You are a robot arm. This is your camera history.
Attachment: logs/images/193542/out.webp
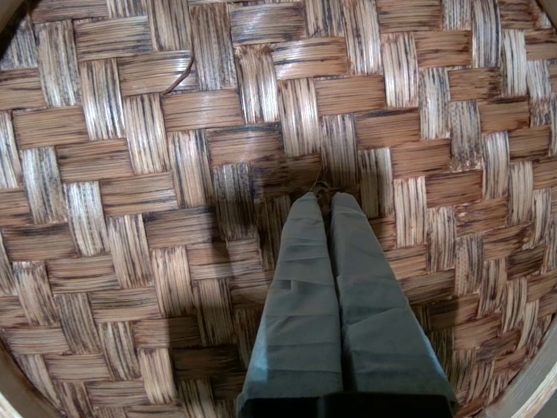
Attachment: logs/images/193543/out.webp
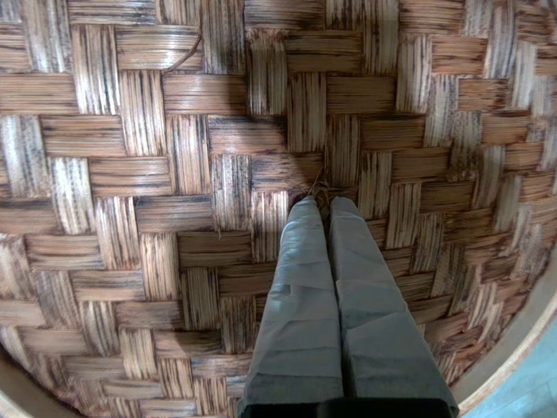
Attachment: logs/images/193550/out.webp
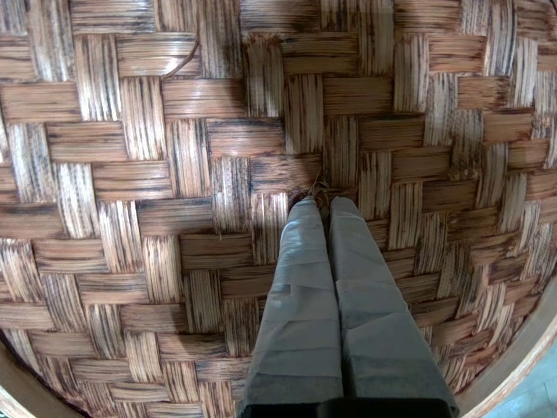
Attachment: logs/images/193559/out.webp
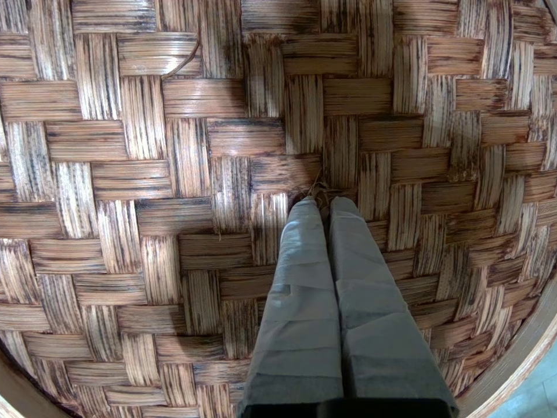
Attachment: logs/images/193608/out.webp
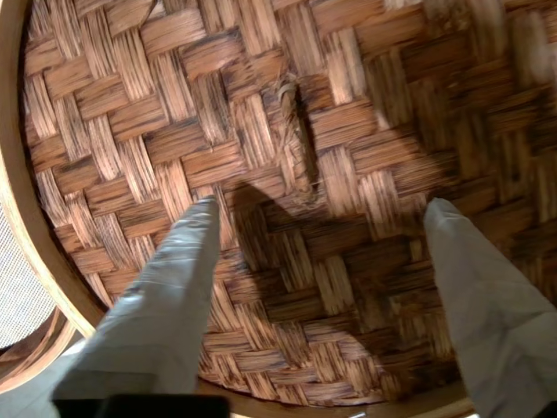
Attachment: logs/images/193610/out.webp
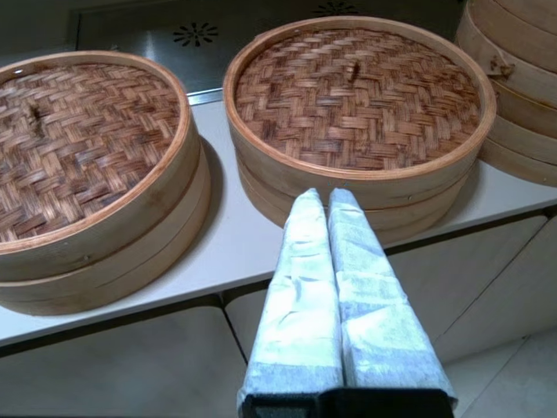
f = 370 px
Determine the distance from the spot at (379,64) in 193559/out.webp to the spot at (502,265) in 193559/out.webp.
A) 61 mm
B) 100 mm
B
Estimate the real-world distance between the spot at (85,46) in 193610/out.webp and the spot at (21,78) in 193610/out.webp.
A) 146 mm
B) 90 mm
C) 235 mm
C
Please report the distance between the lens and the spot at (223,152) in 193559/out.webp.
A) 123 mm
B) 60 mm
A
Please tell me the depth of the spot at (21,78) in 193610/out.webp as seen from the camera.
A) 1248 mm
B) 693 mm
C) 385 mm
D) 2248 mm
C
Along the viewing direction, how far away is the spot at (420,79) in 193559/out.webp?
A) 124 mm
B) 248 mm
A
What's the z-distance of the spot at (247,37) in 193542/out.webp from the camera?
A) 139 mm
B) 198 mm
A
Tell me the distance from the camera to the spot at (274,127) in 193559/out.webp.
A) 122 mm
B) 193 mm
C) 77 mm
A
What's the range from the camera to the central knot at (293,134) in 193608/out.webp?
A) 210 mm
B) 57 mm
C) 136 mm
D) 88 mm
C
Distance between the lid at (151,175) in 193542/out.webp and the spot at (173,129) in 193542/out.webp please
20 mm.
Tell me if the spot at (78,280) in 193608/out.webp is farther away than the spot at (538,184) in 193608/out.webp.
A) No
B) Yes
B
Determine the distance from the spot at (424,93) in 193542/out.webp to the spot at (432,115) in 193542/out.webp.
10 mm.
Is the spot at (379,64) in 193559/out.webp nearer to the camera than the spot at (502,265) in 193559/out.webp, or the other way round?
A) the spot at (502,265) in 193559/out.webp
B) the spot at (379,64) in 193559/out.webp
B
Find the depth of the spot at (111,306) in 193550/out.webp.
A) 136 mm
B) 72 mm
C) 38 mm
A
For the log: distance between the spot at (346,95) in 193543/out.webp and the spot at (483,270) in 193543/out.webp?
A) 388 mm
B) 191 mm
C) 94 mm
C
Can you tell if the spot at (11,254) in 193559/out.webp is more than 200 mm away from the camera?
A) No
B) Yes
A
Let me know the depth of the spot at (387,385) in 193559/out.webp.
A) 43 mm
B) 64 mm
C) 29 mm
B
